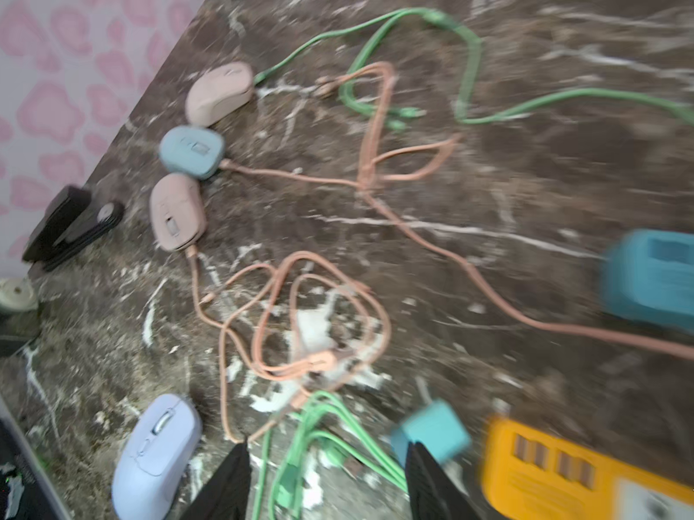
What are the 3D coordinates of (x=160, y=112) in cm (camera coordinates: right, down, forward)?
(-30.5, -22.3, 45.0)

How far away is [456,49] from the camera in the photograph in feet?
1.09

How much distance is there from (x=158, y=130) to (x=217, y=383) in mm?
380

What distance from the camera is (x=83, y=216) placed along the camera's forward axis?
39.5 cm

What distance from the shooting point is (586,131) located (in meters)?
0.27

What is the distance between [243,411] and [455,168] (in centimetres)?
29.5

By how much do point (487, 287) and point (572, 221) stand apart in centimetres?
8.2

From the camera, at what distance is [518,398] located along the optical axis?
22.0cm

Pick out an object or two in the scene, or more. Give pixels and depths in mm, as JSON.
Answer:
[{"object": "blue mouse", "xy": [191, 150], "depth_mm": 356}, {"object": "teal charger cube", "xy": [429, 432], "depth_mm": 191}, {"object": "lavender mouse", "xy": [158, 455], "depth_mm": 241}]

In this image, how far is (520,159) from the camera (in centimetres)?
27.4

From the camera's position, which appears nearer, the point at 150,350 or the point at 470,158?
the point at 470,158

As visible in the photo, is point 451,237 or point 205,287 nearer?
point 451,237

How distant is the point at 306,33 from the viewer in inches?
16.13

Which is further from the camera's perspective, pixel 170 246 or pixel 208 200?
pixel 208 200

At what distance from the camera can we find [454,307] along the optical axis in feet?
0.82

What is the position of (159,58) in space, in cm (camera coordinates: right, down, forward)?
(-37.3, -37.2, 54.8)

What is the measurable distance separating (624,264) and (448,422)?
151mm

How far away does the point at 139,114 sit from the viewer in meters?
0.47
